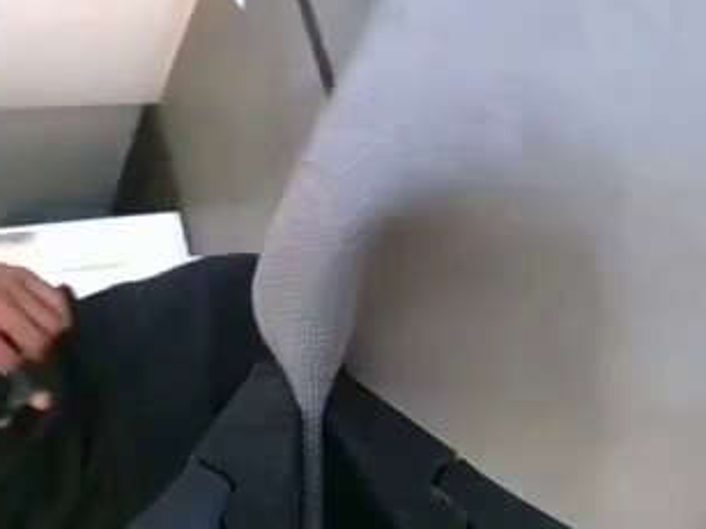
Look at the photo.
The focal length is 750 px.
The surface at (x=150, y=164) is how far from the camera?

It's 4.37 m away.

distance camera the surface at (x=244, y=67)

3.08 m from the camera.

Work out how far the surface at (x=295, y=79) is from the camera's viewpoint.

The camera is 2.71 m from the surface at (x=295, y=79).

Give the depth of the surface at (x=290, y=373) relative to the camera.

I'd say 0.10 m.

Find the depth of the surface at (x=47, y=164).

It's about 4.00 m away.

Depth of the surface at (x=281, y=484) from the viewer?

Its depth is about 0.07 m.

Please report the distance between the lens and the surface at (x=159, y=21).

Somewhere near 3.51 m.

